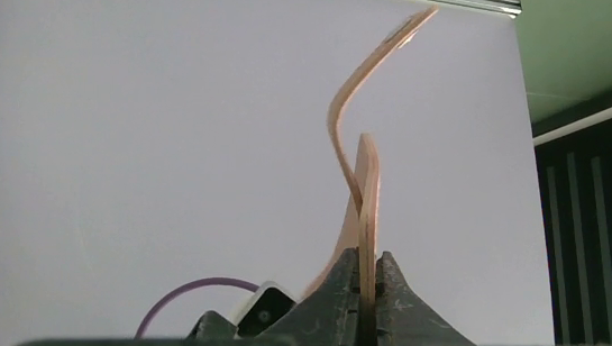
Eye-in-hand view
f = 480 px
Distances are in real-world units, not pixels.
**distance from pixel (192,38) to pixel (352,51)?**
0.274 meters

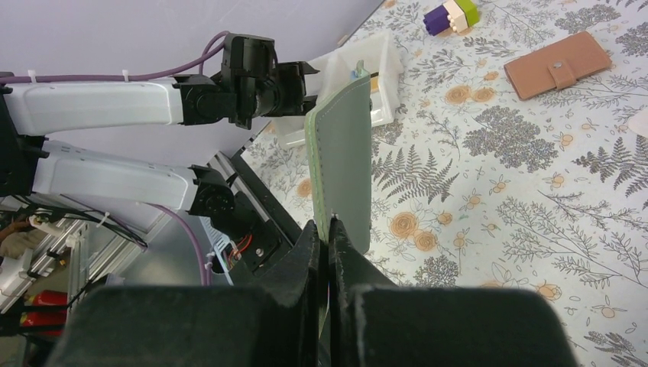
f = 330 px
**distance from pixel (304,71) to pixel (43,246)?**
1.145 meters

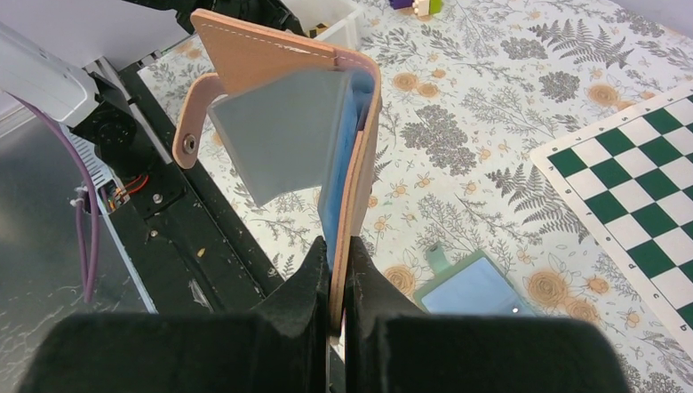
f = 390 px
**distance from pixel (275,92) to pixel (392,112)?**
0.470 meters

